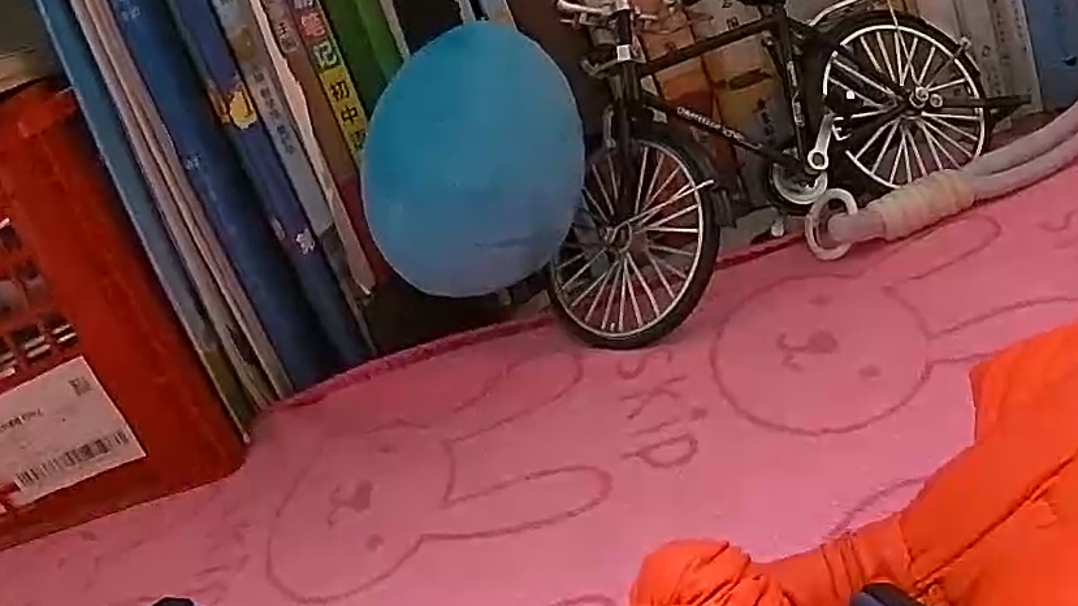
**Need the farther of the model bicycle and the pink bedspread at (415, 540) from the camera.**
the model bicycle

**Edge to edge, how wide is the blue plush ball at (472, 158)?**
6.1 cm

**Find the distance between the blue plush ball at (472, 158) and the pink bedspread at (415, 540).**
10.1 cm

